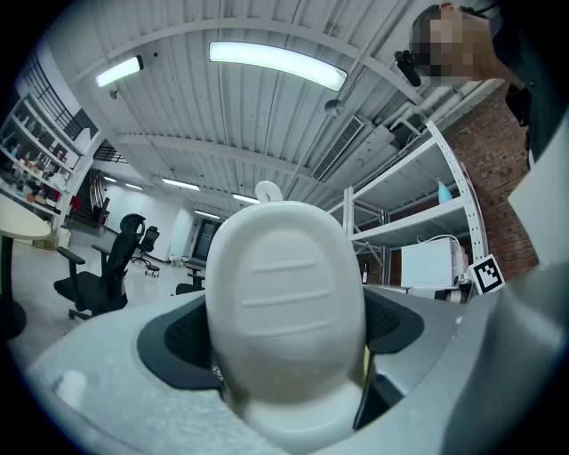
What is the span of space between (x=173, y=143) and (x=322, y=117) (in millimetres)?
2648

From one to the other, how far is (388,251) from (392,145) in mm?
1244

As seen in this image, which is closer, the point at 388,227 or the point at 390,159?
the point at 388,227

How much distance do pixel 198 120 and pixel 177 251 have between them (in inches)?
209.48

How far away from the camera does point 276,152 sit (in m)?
2.104

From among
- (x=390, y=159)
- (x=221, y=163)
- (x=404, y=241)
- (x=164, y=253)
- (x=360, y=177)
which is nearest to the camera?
(x=404, y=241)

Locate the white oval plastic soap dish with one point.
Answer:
(284, 311)

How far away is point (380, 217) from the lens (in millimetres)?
1479

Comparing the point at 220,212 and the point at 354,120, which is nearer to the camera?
the point at 354,120

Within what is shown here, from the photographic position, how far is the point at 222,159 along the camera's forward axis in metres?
2.459

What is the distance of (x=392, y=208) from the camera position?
1.303 m

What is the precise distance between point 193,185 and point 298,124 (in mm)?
2867

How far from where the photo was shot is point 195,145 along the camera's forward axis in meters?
1.968

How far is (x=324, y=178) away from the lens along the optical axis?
214.6cm

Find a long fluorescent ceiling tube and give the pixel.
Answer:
(276,64)

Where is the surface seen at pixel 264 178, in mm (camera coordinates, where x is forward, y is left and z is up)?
(2878, 477, 1027)

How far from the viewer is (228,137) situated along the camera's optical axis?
190.3 cm

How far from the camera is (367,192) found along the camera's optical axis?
108.5cm

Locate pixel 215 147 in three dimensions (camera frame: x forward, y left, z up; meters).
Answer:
(2.038, 1.250, 1.358)
